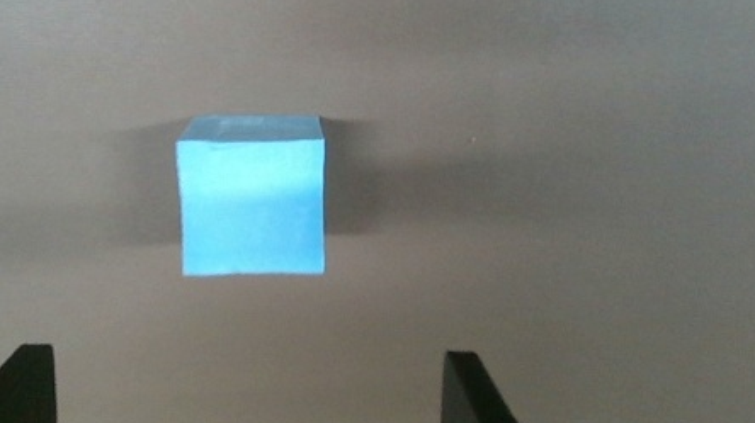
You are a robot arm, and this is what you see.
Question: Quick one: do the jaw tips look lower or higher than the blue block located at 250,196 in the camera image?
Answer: lower

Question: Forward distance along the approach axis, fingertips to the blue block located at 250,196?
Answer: 10.4 centimeters

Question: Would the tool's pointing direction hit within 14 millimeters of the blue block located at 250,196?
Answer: no

